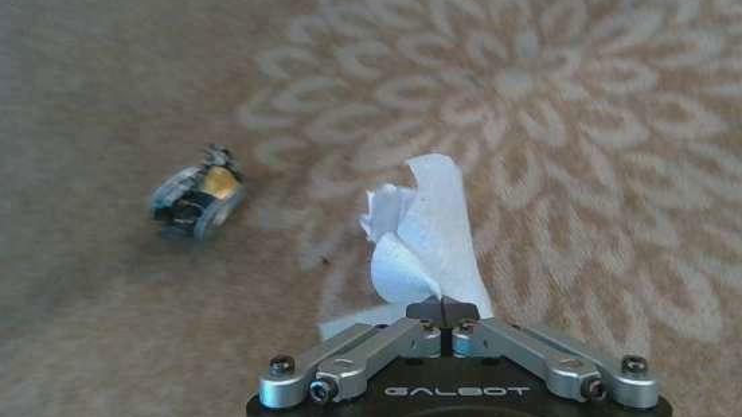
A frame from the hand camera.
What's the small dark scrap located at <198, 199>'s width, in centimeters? 6.5
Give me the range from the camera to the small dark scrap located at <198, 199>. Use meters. 0.352
